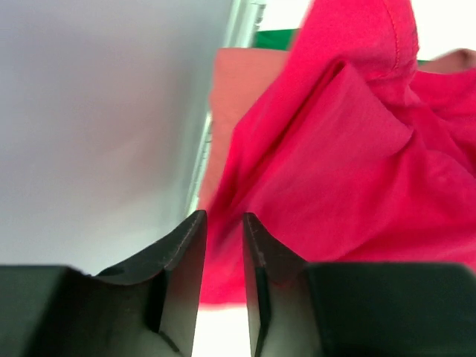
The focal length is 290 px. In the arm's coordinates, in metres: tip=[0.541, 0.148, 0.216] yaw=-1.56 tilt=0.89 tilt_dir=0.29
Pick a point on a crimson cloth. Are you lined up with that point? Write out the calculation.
Crimson cloth: pixel (351, 160)
Going straight down, the gripper lands at: (232, 212)
Offset right in the picture ≈ 0.063 m
Offset up in the picture ≈ 0.029 m
Picture right, in the arm's axes = (cos(yaw), sin(yaw)) = (cos(-1.56), sin(-1.56)) = (0.011, -1.000)
Picture up, in the arm's axes = (-sin(yaw), cos(yaw)) = (1.000, 0.011)
Move = offset right * picture right + offset up * picture up = 0.063 * (0.011, -1.000) + 0.029 * (1.000, 0.011) = (0.030, -0.063) m
Target = tip + move = (0.541, 0.148) + (0.030, -0.063) = (0.571, 0.085) m
Length of the move = sqrt(0.030^2 + (-0.063)^2) = 0.070 m
Lined up (within 0.02 m)? 0.070 >= 0.02, so no
